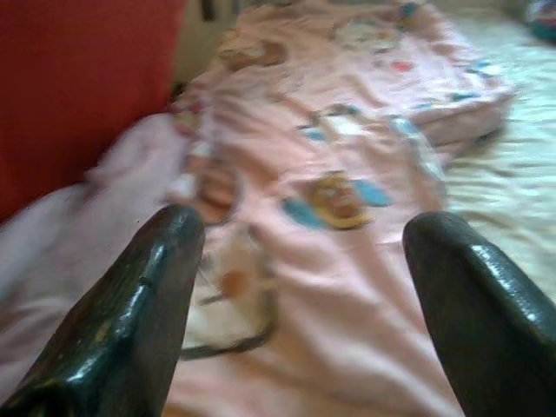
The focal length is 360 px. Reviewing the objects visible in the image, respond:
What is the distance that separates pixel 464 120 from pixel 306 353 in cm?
46.9

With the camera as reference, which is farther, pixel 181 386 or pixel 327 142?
pixel 327 142

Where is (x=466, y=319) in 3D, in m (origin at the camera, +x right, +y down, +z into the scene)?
(0.039, 0.023, 0.071)

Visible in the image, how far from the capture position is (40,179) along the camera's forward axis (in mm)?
397

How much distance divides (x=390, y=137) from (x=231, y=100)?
13.22 inches

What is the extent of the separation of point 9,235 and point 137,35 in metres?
0.29

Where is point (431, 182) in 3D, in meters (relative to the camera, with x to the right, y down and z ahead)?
(0.186, -0.032, 0.419)

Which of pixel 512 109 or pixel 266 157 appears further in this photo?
pixel 512 109

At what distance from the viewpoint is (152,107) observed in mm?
583

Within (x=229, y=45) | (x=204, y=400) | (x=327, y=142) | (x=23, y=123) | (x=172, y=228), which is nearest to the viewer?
(x=172, y=228)

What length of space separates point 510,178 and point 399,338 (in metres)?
0.38

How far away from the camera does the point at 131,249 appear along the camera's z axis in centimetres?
7.4

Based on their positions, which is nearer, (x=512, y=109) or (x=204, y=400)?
(x=204, y=400)

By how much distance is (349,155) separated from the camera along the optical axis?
0.43 metres

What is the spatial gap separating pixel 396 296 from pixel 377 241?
59 mm

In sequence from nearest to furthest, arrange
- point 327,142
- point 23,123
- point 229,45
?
point 23,123 < point 327,142 < point 229,45

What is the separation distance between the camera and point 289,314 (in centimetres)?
28.9

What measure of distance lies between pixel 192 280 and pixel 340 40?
0.97 m

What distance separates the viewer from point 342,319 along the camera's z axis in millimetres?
289

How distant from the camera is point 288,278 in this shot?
0.975 ft

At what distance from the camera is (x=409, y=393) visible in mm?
263

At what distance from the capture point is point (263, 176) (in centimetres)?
47.5

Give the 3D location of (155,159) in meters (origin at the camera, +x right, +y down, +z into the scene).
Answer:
(-0.152, -0.060, 0.430)
